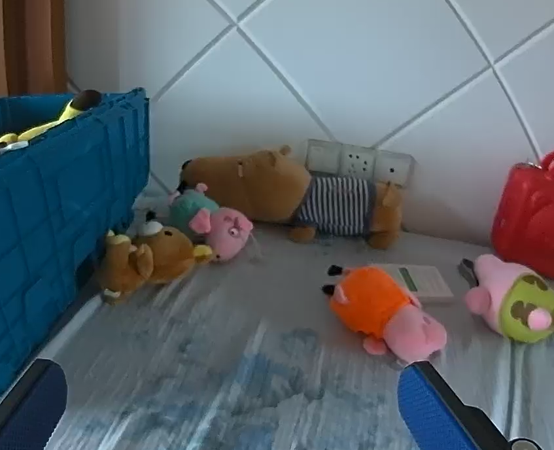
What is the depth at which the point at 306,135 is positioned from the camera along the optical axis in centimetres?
93.3

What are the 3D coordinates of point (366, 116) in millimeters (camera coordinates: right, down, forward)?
(210, -250, 896)

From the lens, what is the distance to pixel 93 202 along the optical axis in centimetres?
54.6

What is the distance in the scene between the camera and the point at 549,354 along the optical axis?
59.8 centimetres

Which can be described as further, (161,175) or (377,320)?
(161,175)

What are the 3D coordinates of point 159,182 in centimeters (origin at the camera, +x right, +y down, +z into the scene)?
(-31.1, -11.4, 103.8)

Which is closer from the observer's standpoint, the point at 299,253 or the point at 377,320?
the point at 377,320

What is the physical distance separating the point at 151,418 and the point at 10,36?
91.3 centimetres

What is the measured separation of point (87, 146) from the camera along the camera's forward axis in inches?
20.30

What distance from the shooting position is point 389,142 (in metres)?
0.913

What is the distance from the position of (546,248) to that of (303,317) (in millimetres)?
599

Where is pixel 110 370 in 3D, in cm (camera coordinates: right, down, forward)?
(-22.8, 20.1, 49.8)

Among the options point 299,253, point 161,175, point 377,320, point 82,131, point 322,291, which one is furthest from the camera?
point 161,175

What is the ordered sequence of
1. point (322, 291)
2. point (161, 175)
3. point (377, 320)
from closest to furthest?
point (377, 320) → point (322, 291) → point (161, 175)

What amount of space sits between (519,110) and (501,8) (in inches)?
9.59

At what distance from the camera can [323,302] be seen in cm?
68.7

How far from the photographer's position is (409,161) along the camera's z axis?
3.017 feet

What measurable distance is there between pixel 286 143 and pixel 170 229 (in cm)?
40.1

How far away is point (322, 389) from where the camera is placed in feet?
1.693

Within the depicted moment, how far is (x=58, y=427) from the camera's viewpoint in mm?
398

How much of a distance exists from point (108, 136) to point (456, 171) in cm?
77.6

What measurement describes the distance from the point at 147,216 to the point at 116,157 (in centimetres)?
25.0

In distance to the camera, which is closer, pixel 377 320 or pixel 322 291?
pixel 377 320
